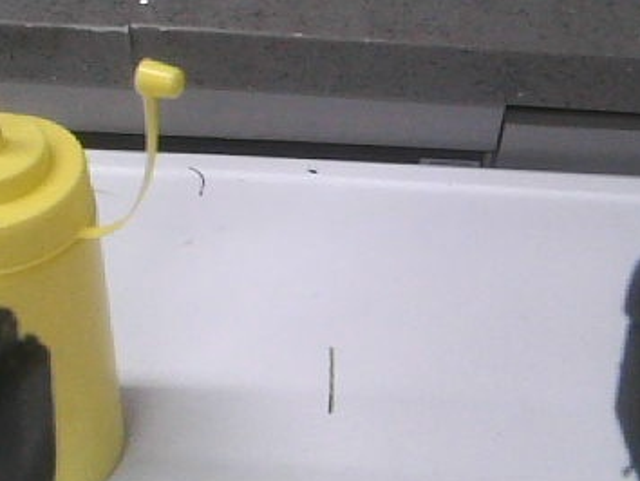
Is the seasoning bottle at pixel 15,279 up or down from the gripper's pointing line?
down

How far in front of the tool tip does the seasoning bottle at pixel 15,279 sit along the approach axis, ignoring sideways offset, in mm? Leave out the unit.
153

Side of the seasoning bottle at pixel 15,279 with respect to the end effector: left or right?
left

